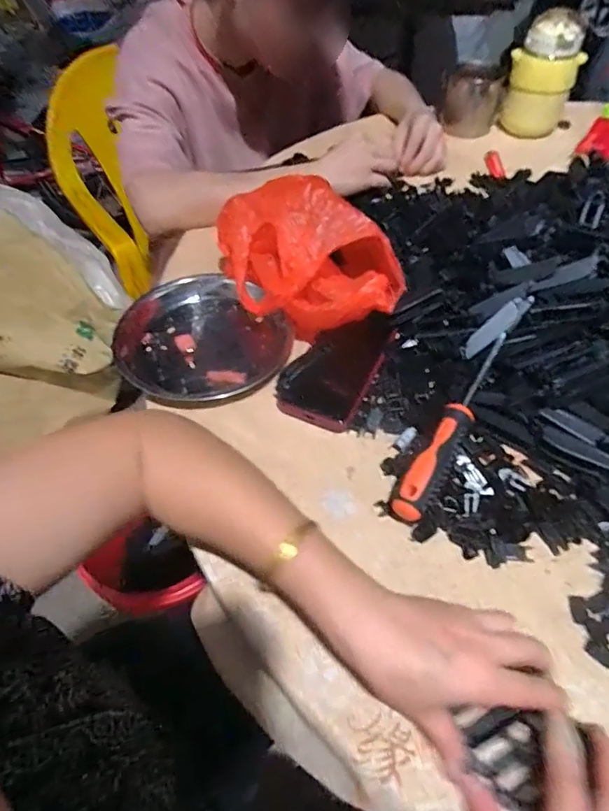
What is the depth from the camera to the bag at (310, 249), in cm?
51.6
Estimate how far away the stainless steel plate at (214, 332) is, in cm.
53.0
